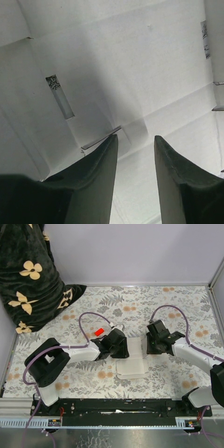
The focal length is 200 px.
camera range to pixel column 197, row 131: 180 mm.
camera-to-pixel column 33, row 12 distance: 119 mm.
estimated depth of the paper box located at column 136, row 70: 145 mm.
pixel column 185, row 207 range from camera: 54 mm.
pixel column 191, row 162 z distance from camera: 90 mm.
